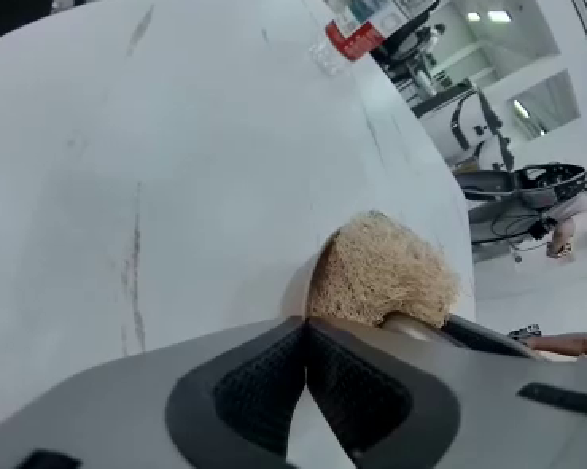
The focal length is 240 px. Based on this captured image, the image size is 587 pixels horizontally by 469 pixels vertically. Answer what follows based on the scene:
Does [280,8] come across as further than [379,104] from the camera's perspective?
No

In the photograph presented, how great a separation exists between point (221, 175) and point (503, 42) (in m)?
5.691

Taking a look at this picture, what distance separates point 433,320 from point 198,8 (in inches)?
12.19

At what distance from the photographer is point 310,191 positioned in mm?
203

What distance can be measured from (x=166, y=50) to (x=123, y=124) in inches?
3.10

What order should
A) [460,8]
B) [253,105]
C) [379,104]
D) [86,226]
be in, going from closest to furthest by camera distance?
[86,226] → [253,105] → [379,104] → [460,8]

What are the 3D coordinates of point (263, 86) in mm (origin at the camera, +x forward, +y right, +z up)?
(195, -29, 136)

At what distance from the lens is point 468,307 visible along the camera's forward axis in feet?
1.359

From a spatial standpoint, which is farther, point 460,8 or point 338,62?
point 460,8

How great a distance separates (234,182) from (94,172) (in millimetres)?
85

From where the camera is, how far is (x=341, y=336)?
0.089 metres

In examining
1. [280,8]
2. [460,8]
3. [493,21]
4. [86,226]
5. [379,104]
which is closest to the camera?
[86,226]

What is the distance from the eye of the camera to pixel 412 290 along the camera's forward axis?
0.106 meters

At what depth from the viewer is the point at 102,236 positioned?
103 mm

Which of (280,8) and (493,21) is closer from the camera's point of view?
(280,8)

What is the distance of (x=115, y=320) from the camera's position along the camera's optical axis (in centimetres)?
10.0

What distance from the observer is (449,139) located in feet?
7.170

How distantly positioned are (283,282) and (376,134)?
27.0cm

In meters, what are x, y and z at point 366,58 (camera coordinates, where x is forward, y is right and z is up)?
(0.404, 0.153, 0.366)

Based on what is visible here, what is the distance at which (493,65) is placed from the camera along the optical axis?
9.971 feet

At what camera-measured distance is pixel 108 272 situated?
0.102 m

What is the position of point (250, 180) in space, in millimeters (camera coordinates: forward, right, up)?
(166, -31, 38)

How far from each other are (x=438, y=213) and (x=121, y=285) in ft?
1.544
